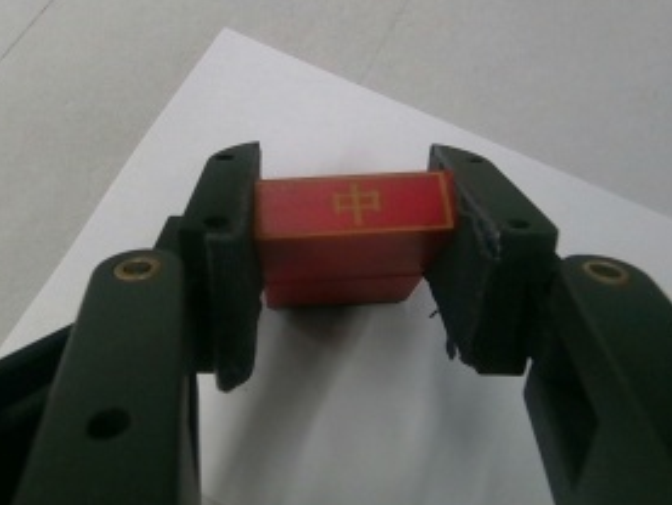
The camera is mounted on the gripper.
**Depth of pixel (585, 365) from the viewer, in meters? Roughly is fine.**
0.06 m

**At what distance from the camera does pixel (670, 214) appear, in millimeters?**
136 mm

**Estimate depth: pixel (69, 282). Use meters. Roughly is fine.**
0.12 m

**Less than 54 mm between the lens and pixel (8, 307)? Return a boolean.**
false

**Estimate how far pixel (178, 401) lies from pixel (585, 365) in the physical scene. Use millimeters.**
46 mm

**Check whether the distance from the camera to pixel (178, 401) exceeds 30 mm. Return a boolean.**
true

